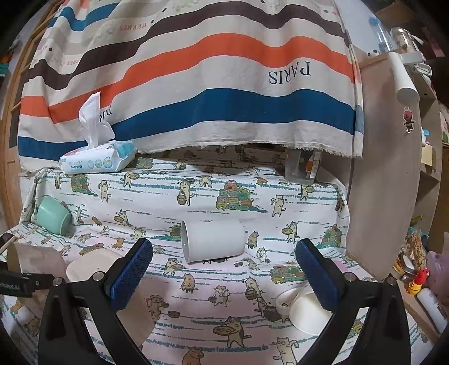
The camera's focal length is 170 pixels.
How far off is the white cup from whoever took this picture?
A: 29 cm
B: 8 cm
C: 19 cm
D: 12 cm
A
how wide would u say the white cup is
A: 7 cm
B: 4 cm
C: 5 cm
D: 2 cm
A
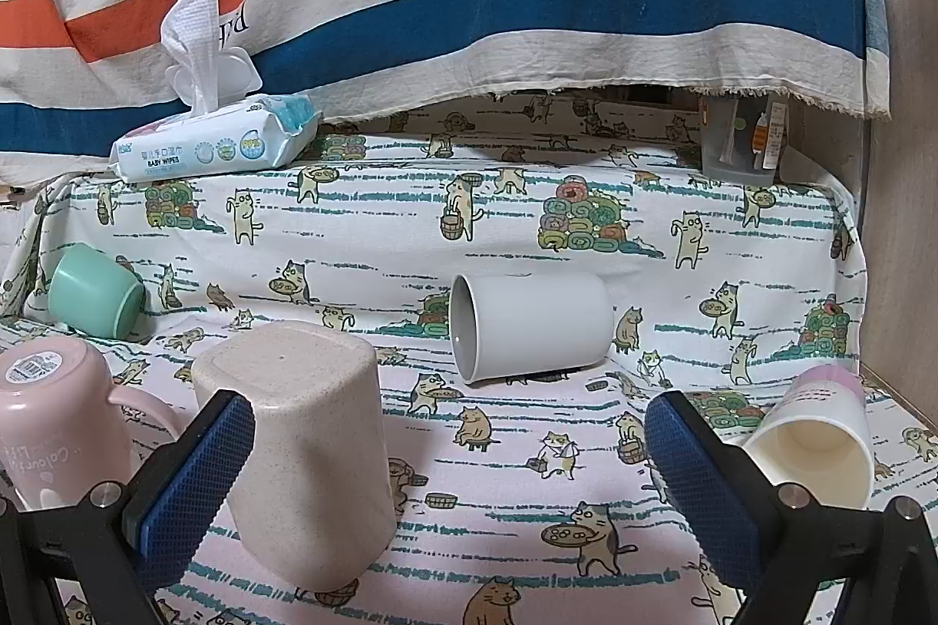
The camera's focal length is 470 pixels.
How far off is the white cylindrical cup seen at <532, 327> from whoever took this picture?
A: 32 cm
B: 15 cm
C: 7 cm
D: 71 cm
A
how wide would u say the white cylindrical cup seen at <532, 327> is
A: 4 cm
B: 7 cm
B
